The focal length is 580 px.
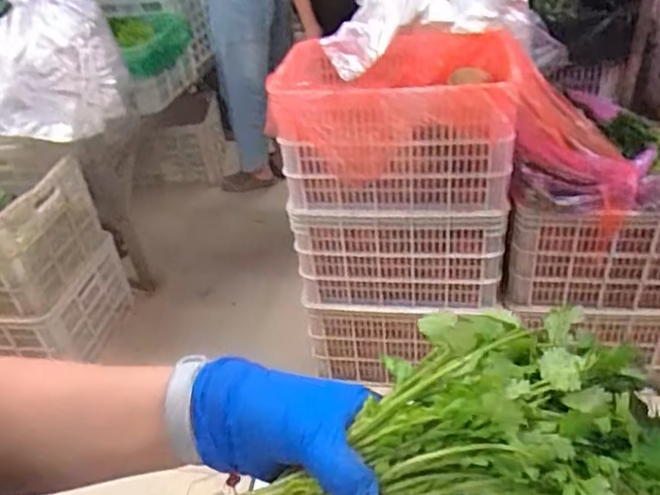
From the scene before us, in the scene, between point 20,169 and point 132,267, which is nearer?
point 20,169

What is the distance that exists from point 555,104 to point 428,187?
334 mm

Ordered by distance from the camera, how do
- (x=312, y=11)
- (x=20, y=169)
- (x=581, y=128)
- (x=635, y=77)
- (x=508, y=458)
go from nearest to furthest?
1. (x=508, y=458)
2. (x=581, y=128)
3. (x=635, y=77)
4. (x=20, y=169)
5. (x=312, y=11)

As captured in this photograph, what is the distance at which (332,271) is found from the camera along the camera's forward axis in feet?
4.837

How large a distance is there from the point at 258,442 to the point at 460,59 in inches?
46.84

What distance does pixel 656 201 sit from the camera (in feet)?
3.949

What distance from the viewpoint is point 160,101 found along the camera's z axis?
2.002 meters

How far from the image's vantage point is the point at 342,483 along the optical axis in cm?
28.7

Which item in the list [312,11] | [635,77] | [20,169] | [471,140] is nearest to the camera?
[471,140]

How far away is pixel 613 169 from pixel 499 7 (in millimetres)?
514

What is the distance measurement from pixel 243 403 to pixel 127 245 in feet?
6.133

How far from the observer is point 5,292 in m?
1.494

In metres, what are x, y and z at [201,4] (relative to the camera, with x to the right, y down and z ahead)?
(-0.496, -0.937, 2.251)

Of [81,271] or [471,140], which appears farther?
[81,271]

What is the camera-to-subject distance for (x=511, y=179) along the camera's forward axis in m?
1.242

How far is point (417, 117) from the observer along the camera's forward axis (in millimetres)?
1151

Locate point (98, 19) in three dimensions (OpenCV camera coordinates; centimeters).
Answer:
(-62.8, -62.0, 158.6)

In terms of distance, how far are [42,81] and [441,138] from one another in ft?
3.304

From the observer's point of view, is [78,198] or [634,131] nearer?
[634,131]

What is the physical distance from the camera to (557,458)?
0.923ft

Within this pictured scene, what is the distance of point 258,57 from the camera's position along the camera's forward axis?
2071 mm

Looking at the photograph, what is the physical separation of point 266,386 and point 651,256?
4.006 feet

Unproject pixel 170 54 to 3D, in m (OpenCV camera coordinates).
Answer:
(-0.560, -0.677, 2.048)
